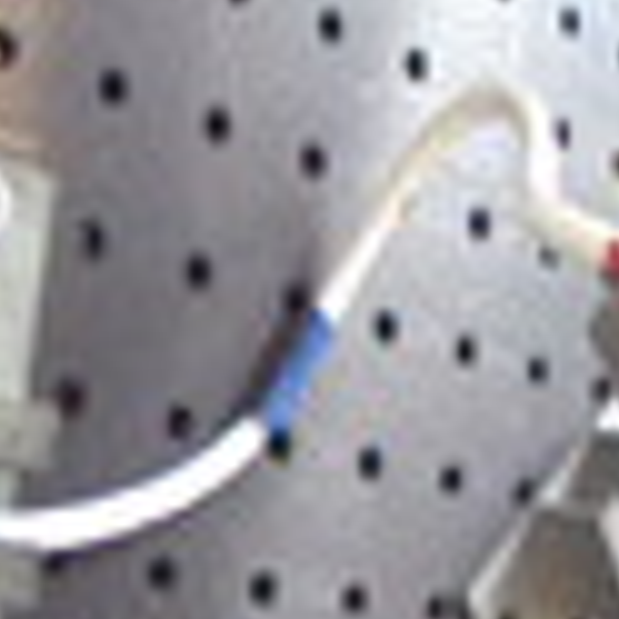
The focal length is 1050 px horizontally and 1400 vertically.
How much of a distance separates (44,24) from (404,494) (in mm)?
119

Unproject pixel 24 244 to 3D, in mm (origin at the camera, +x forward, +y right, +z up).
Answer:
(205, -57, 10)

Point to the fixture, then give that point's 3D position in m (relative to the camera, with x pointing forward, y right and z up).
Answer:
(604, 564), at (0.258, 0.075, -0.049)

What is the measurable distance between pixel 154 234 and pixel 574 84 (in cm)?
12.7

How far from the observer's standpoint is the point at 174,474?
0.215m

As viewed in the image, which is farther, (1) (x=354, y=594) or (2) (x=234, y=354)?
(1) (x=354, y=594)

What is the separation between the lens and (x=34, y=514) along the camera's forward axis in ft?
0.661

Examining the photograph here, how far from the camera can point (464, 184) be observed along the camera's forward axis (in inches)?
10.40

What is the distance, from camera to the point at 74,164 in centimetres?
21.4

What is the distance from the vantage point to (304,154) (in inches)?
9.93

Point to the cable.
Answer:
(394, 184)

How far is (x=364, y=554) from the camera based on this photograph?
0.818ft

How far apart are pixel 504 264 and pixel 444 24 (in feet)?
0.162

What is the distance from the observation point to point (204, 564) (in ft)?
0.748

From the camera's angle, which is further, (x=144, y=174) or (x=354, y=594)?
(x=354, y=594)

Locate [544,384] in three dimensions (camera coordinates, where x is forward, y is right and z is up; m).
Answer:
(0.278, 0.063, -0.015)

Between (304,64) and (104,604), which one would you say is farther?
(304,64)

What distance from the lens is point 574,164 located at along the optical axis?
28.3cm

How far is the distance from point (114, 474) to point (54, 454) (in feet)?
0.044
